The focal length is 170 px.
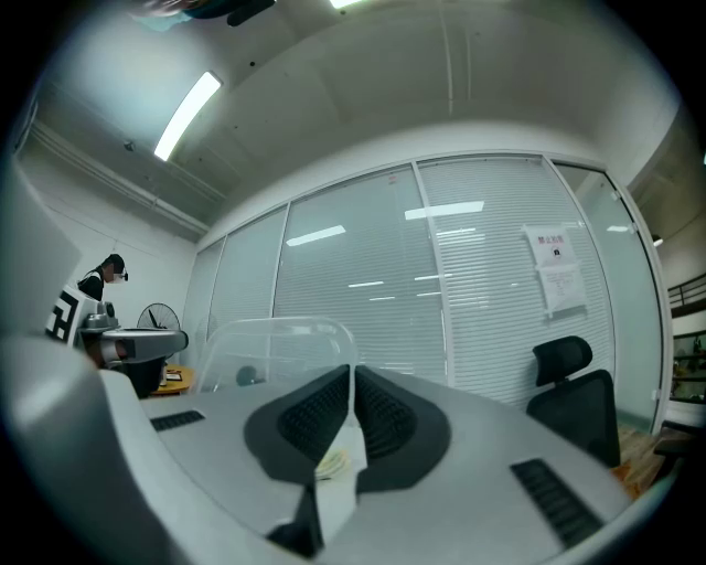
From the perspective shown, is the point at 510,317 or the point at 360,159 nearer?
the point at 510,317

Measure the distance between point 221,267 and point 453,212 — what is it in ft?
7.365

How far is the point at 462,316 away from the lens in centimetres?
68.7

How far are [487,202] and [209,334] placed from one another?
2.607m

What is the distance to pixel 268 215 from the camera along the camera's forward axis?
1.483m

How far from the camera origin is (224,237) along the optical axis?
5.832ft

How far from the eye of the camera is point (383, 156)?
46.10 inches

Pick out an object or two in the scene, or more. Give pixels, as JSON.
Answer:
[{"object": "clear vessel", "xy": [276, 351]}]

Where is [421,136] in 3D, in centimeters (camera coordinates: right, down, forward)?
(56.9, -126.5, 110.1)

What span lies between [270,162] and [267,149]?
0.822 ft

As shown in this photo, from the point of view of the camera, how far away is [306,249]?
45.18 inches

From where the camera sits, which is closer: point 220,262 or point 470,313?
point 470,313

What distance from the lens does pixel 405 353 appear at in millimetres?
739

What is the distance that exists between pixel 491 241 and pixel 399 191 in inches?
25.19

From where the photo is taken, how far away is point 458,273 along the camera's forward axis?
74.6cm

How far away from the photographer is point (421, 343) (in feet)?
2.376

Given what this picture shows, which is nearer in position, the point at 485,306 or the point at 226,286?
the point at 485,306

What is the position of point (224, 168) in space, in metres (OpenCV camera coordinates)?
(-2.178, -1.909, 2.007)
